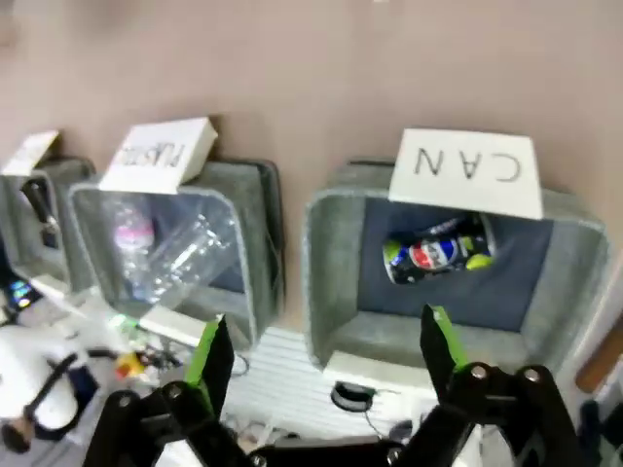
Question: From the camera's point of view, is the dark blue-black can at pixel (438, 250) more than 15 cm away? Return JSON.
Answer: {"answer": true}

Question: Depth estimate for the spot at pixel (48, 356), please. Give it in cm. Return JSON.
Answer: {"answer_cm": 57.9}

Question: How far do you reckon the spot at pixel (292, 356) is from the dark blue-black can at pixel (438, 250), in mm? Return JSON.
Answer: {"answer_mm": 498}

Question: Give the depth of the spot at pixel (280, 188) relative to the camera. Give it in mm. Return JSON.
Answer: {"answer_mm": 416}

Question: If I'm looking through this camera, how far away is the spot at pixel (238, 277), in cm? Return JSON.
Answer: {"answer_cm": 48.9}

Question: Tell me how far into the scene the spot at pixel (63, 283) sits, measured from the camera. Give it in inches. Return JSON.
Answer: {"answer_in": 21.4}

